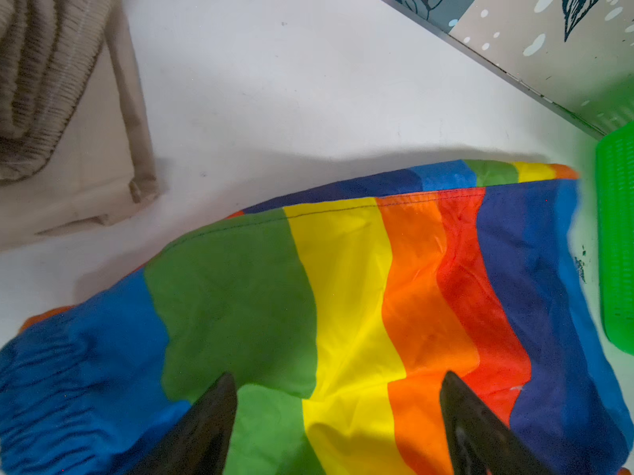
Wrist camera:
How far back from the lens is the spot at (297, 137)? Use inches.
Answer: 8.5 inches, roughly.
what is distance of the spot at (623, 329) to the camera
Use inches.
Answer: Close to 12.2 inches.
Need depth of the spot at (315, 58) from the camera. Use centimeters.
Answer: Somewhere near 23.4 centimeters.
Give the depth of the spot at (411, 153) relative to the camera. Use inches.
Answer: Approximately 10.1 inches.
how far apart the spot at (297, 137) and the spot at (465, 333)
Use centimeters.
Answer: Straight line: 19.9 centimeters.
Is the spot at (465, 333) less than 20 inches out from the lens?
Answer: Yes.
